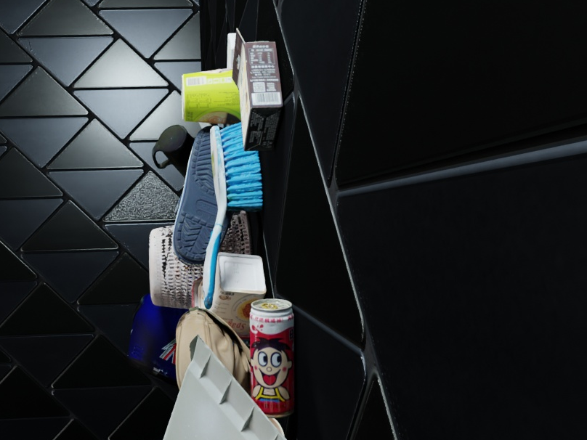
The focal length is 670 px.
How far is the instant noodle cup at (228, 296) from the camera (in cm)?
109.8
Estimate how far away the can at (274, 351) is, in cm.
80.6
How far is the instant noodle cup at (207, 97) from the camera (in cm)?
114.2
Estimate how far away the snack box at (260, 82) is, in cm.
89.5
